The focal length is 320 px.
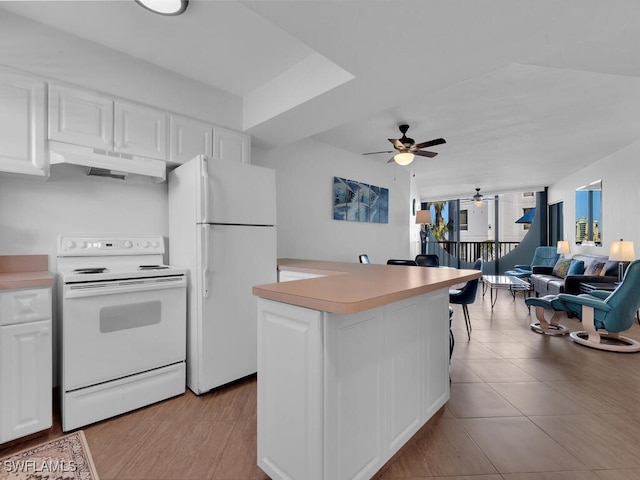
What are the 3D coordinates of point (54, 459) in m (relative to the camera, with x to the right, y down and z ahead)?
(-1.37, 1.14, 1.64)

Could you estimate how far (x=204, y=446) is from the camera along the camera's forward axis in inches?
69.1

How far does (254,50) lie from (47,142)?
5.00ft

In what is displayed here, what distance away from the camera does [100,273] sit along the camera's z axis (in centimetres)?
202

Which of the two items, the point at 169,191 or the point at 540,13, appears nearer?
the point at 540,13

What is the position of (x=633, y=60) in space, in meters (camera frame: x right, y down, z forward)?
(2.04, -1.17, 2.07)

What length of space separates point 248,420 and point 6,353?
1.37 m

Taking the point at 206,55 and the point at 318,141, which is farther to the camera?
the point at 318,141

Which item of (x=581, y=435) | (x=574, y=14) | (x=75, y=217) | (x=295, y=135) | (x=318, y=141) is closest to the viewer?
(x=574, y=14)

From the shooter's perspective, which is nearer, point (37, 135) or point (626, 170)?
point (37, 135)

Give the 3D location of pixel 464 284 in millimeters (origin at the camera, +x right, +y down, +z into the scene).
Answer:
(1730, 533, 3807)

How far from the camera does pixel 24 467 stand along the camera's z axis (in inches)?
62.5

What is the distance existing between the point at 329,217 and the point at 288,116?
2001 millimetres

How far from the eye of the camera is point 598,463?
5.27 ft

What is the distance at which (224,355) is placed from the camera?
7.95 ft

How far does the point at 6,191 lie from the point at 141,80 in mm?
1187

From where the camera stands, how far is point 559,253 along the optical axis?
22.3 feet

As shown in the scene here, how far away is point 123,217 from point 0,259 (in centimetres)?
76

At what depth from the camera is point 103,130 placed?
226 cm

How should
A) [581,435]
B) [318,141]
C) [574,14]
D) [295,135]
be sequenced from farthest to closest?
[318,141] > [295,135] > [581,435] > [574,14]

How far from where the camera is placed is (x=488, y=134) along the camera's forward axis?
4355 mm

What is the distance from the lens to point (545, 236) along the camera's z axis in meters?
8.16

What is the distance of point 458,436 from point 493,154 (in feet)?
15.9
